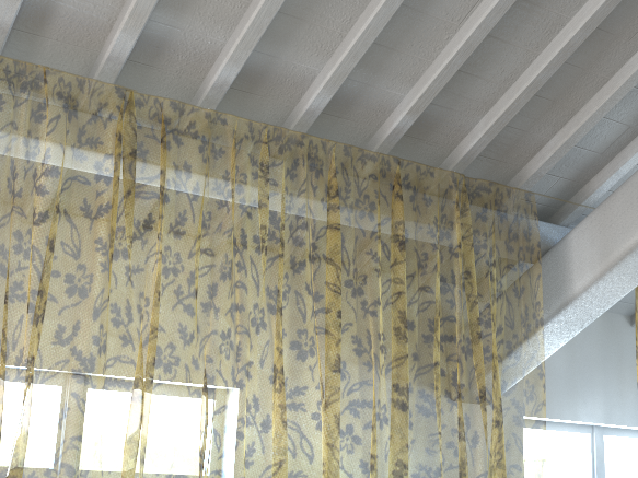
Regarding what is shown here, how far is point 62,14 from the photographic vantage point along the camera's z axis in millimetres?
3425

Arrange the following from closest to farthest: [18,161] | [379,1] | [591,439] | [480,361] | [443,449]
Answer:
[379,1], [591,439], [18,161], [443,449], [480,361]

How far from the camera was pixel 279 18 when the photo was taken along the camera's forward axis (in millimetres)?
3639

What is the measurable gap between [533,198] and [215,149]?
10.9ft

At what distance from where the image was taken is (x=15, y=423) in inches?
335

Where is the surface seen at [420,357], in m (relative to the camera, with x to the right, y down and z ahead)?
(1.00, 1.16, 9.60)

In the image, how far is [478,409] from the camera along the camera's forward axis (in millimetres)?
9422

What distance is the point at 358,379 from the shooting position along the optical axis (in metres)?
9.32

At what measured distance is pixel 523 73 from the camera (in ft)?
13.6

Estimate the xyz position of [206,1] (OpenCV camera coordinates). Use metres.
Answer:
(-0.41, -0.86, 3.51)

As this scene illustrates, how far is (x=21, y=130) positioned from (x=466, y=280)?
7675 millimetres

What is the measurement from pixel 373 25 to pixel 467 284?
11.2 m

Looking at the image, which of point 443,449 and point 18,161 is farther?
point 443,449

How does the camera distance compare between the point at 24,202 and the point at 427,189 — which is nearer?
the point at 24,202

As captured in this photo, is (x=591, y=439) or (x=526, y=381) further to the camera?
(x=526, y=381)

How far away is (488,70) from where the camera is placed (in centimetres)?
410

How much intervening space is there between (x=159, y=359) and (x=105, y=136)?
218 cm

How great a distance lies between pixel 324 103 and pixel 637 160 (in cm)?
171

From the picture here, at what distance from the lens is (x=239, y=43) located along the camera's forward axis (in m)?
3.61

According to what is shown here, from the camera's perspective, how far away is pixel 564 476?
5.81 metres

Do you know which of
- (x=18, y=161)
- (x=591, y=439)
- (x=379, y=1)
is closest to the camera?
(x=379, y=1)

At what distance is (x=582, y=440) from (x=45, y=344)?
5.09 meters

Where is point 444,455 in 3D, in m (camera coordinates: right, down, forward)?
(1.21, 2.08, 9.38)
